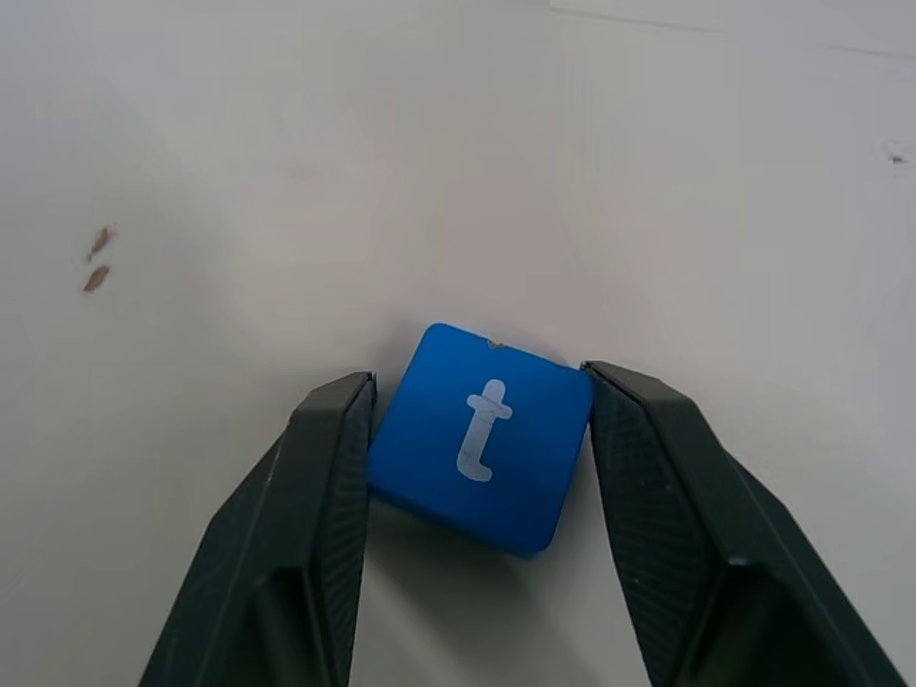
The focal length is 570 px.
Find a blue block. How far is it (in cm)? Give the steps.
Position in the image: (478, 442)
Endpoints: (390, 408), (573, 471)
Span in pixels = √((573 - 390)² + (471 - 408)²) = 194 px
Real span ≈ 3.2 cm
Distance from the camera = focal length × real span / span in pixels = 570 × 3.2 / 194 = 9.4 cm
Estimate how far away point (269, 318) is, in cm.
11.6
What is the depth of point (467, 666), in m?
0.086
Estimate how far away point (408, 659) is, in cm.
8.6
